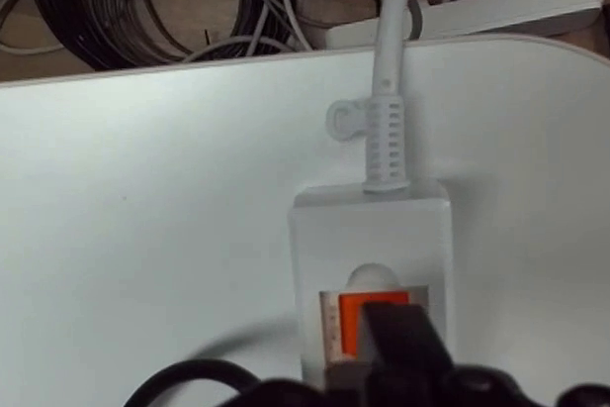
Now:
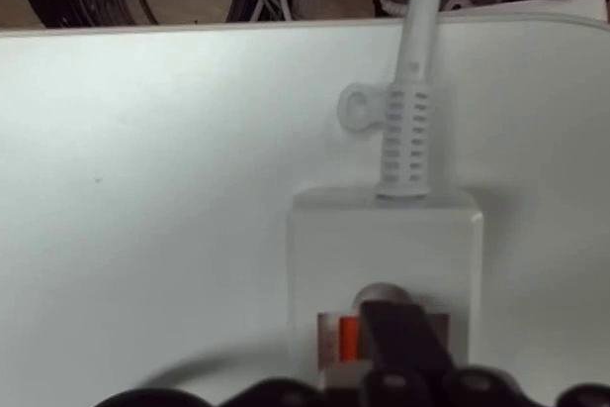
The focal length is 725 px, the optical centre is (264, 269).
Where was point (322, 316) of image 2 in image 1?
[323, 294]
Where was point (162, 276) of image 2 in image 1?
[187, 272]
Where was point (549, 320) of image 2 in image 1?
[520, 289]
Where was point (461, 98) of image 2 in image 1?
[429, 105]
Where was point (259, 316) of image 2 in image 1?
[272, 301]
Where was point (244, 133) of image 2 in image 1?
[248, 146]
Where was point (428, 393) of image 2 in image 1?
on the gripper
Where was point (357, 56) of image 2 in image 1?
[339, 76]
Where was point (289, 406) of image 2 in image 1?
on the gripper
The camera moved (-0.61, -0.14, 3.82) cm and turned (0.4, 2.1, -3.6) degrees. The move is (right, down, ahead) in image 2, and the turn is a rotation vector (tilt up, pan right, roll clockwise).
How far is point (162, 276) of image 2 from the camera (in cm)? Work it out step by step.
In image 1: (187, 272)
Lens distortion: small
With the camera's turn undone = (187, 272) rotated by (-0.4, -2.1, 3.6) degrees = (160, 271)
Shift in y = 271 - 276 = -5 px, too small to triangulate
Depth by eye: about 22.9 cm
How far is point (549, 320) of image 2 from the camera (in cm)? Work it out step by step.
In image 1: (520, 289)
Lens distortion: small
With the camera's turn undone = (520, 289) rotated by (-0.4, -2.1, 3.6) degrees = (489, 309)
Shift in x = 489 - 549 = -60 px
Pixels from centre = 489 - 264 = 225 px
Depth = (focal length * move right - pixels from centre * move ahead) / shift = (725 * (-0.61) - 225 * 3.82) / (-60) = (-442.25 - 859.5) / (-60) = -1301.75 / (-60) = 21.7 cm
